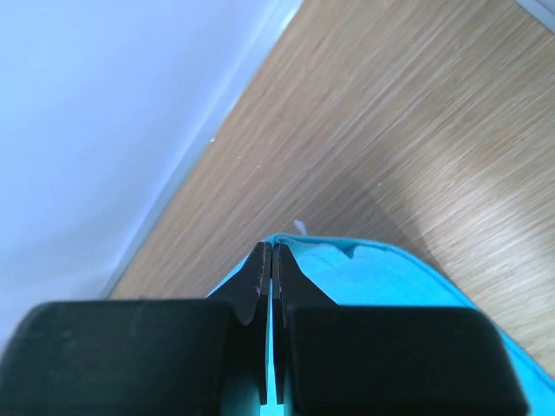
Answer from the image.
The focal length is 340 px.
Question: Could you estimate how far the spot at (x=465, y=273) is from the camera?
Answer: 32.8 cm

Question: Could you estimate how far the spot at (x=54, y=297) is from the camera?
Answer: 71.0 cm

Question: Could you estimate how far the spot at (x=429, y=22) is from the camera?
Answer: 30.9 cm

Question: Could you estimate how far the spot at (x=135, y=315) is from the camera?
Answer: 3.4 cm

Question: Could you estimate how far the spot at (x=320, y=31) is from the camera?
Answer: 37.2 cm

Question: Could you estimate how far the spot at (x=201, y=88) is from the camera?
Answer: 45.4 cm

